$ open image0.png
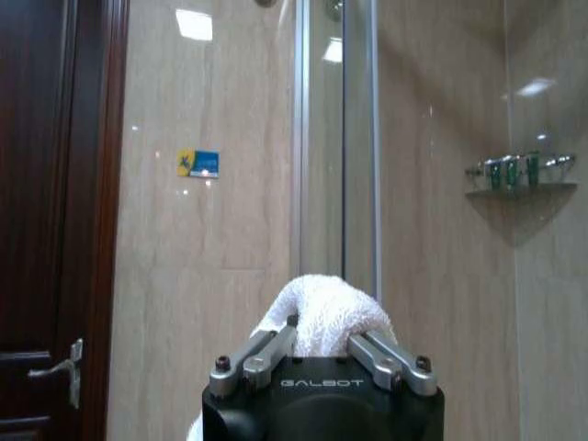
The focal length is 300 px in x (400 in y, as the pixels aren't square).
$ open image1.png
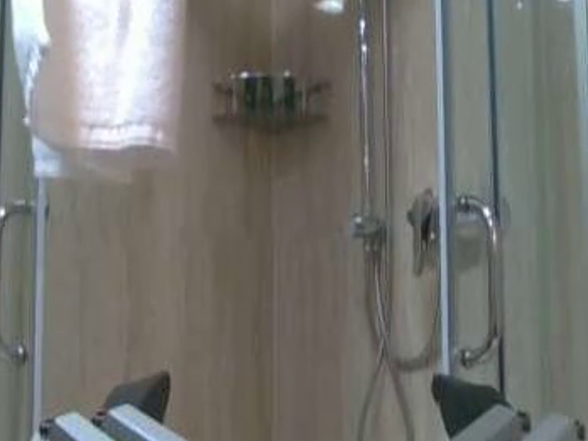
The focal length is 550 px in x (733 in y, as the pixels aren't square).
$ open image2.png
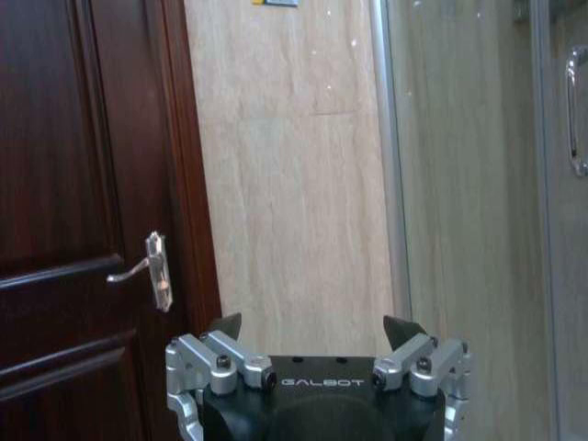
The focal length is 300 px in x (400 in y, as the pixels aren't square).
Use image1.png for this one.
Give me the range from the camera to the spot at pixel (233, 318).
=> Depth: 1460 millimeters.
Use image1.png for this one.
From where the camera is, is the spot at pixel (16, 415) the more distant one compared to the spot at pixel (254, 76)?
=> No
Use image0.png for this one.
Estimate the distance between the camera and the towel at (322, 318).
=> Roughly 168 millimeters.
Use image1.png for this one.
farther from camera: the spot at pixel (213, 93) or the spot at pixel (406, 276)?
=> The spot at pixel (213, 93) is further away.
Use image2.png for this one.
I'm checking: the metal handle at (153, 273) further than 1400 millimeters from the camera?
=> No
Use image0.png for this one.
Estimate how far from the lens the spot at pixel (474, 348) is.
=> I'd say 1078 millimeters.
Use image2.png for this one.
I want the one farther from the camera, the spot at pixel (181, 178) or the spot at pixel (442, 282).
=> I'd go with the spot at pixel (442, 282).
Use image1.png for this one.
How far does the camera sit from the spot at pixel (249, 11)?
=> Roughly 1533 millimeters.
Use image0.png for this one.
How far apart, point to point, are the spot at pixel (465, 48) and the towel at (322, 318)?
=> It comes to 1294 millimeters.
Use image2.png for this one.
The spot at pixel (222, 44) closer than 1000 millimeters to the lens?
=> Yes
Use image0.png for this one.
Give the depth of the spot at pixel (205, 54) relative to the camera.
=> I'd say 957 millimeters.
